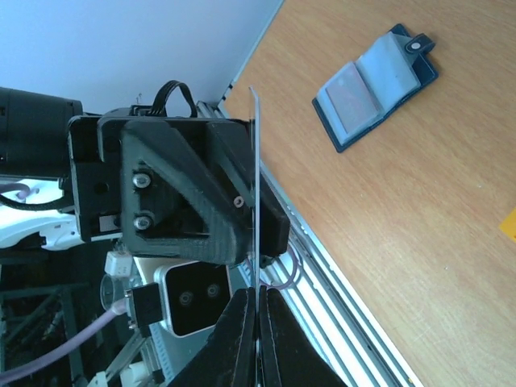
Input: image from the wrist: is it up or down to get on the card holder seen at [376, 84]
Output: Up.
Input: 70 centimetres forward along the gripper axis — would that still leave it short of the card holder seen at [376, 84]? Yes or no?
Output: No.
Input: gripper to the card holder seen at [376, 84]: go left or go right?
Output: Right.
